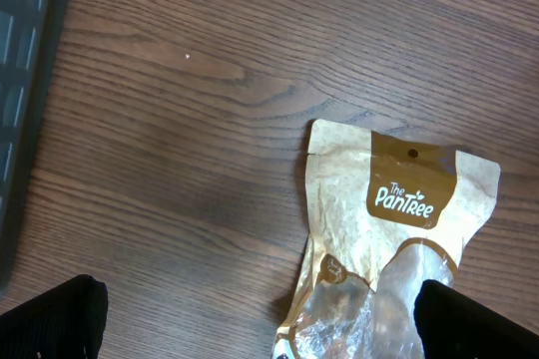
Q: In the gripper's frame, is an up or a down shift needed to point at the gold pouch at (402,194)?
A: down
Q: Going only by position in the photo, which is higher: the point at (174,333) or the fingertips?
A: the fingertips
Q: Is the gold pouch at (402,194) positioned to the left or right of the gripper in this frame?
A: right
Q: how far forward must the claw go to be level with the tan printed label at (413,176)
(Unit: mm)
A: 136 millimetres
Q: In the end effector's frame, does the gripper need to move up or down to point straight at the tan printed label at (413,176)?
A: down
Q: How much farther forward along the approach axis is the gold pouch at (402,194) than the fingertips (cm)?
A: 13.0 centimetres
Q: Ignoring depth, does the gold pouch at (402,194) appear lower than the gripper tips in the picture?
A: no
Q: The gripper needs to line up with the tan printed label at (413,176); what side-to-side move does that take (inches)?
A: right: 4.4 inches
